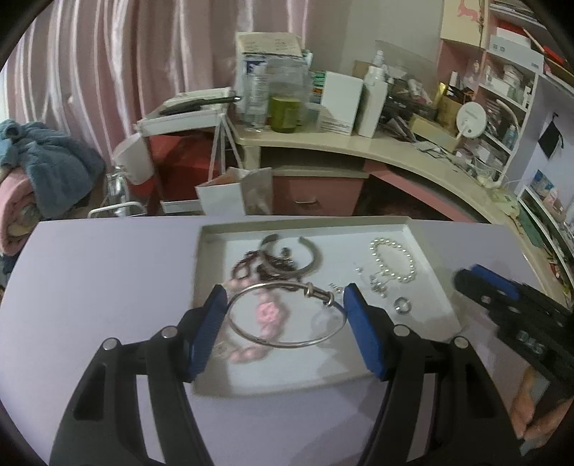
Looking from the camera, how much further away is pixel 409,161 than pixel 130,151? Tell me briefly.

Estimated 17.9 cm.

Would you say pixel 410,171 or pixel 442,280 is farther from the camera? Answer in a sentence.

Pixel 410,171 is deeper.

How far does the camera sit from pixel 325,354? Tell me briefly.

18.5 cm from the camera.

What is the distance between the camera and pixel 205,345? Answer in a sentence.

That's 8.1 cm.

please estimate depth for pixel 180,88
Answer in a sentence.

That's 63.9 cm.

